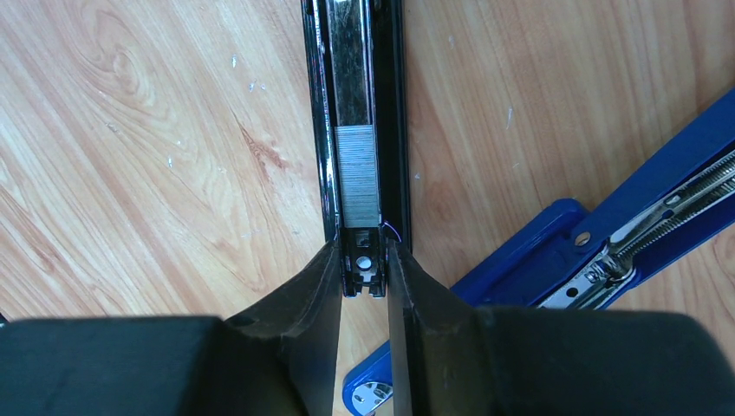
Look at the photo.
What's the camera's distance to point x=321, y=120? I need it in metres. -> 0.128 m
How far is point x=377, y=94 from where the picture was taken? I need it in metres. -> 0.126 m
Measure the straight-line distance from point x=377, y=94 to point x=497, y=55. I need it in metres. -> 0.043 m
